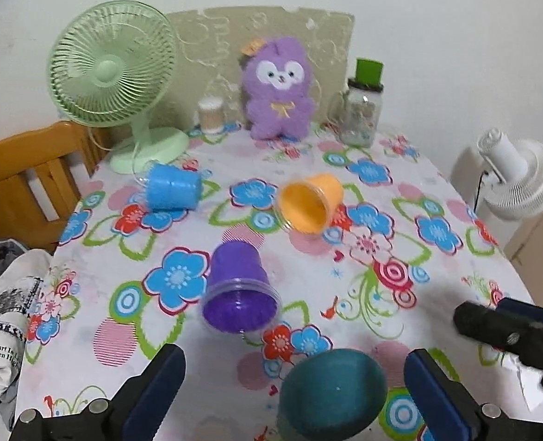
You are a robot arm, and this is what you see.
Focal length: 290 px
nearer the camera, the flowered tablecloth seen at <364, 232> or point <331, 425>: point <331, 425>
point <477, 114> ↔ the purple plush toy seen at <278, 89> distance (centimetres): 64.8
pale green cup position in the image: Not found
orange cup visible: Y
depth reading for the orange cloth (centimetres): Can't see any orange cloth
